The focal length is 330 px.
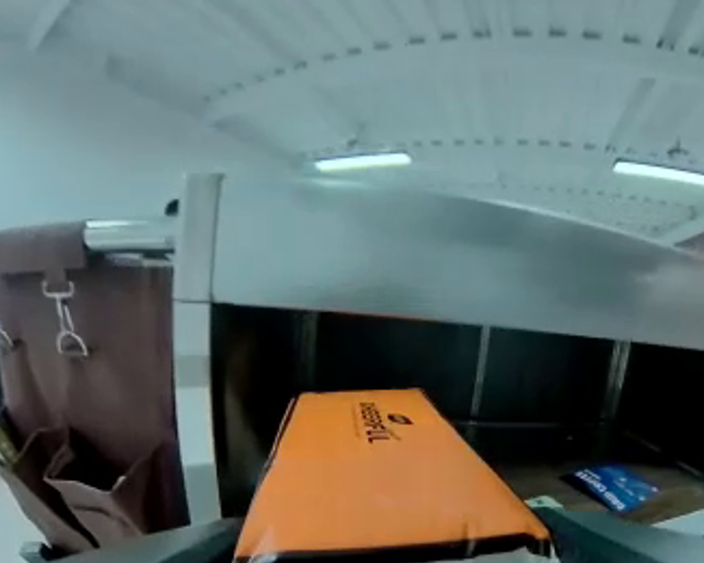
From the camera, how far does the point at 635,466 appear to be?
0.374 meters

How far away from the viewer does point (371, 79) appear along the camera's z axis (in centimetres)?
259.4

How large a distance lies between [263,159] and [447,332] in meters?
4.155

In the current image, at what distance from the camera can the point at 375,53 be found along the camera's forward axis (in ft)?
8.121

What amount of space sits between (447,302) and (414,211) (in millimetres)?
61

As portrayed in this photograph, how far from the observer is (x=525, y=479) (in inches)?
14.50

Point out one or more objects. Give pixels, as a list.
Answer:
- orange box (382, 473)

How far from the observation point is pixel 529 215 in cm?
20.0

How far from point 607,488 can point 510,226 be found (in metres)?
0.416

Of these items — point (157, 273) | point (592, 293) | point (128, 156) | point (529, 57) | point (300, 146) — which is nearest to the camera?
point (592, 293)

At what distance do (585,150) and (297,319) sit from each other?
161.45 inches

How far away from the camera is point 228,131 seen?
367.4 cm

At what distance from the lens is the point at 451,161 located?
14.488ft

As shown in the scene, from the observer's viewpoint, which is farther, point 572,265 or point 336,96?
point 336,96

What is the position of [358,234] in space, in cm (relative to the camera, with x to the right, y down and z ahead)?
(0.4, -2.9, 20.7)

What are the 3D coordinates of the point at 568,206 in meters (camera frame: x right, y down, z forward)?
(3.521, -1.396, 4.780)

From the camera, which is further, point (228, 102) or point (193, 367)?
point (228, 102)

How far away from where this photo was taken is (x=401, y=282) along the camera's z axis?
8.08 inches
